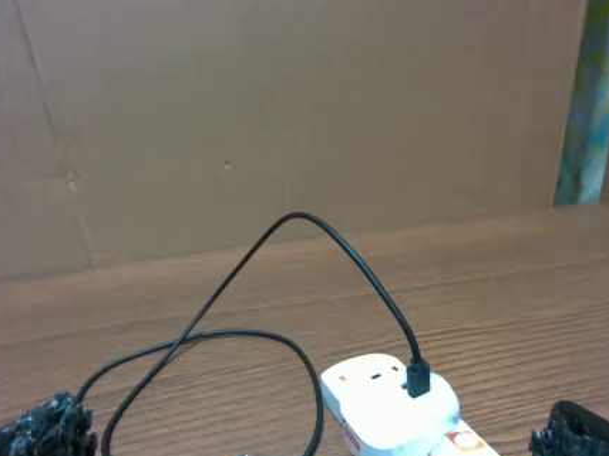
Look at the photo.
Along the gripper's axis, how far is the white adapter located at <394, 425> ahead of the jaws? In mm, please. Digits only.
129
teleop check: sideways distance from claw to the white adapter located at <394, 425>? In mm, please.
right: 40
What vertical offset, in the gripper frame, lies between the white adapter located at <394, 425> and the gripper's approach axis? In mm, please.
down: 129
